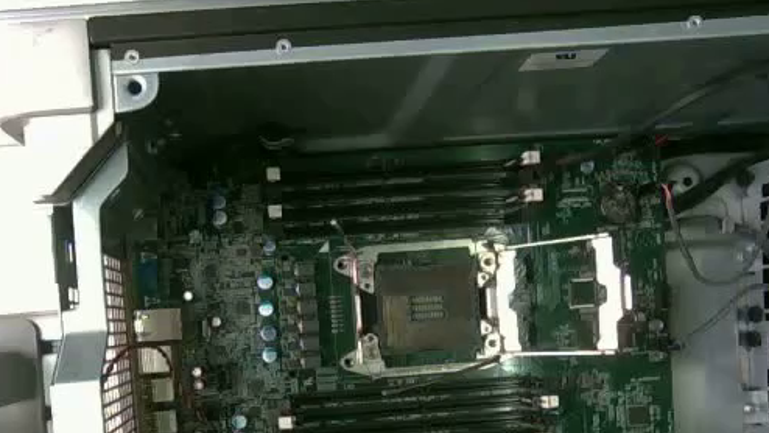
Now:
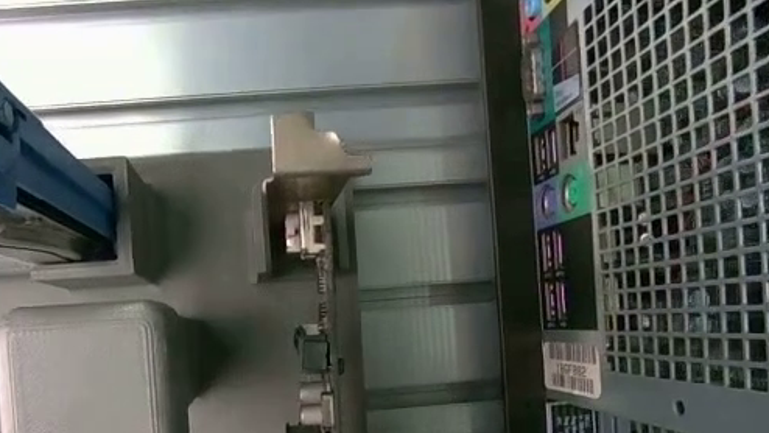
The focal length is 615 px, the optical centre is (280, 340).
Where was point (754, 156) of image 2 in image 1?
hidden
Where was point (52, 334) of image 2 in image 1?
out of view
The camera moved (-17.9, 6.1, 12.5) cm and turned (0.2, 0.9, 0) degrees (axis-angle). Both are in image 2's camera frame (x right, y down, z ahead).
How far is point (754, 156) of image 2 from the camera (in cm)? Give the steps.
Same point in image 1: hidden, so can't triangulate
Depth ≈ 12.7 cm
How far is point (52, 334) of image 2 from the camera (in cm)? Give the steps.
Same point in image 1: out of view, so can't triangulate
Depth ≈ 9.5 cm
